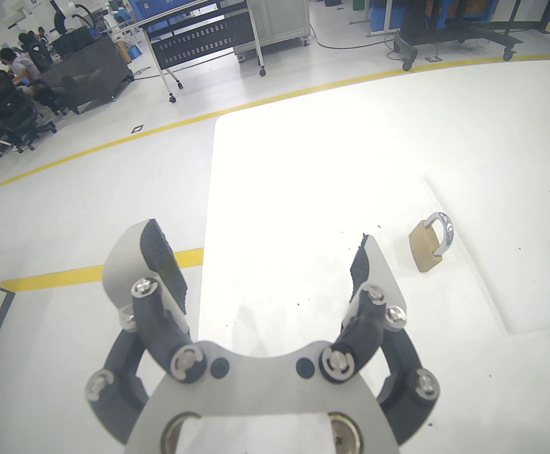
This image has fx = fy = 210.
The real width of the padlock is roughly 49 millimetres.
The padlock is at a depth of 206 millimetres.
